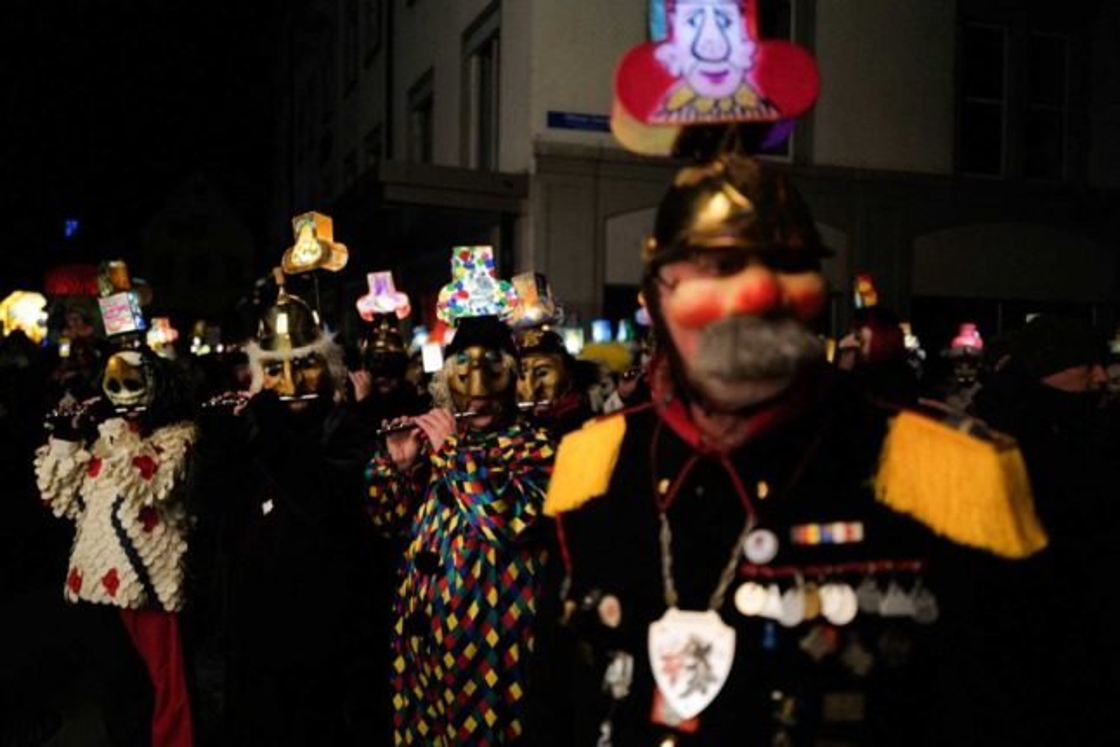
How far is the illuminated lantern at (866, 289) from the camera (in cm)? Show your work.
Opposite edges: (864, 273), (864, 308)
Actual size ≈ 28.3 cm
Size in the image = 308 - 273 = 35 px
Focal length ≈ 1010 px
Distance = focal length · actual size / size in the image = 1010 · 28.3 / 35 = 816.7 cm
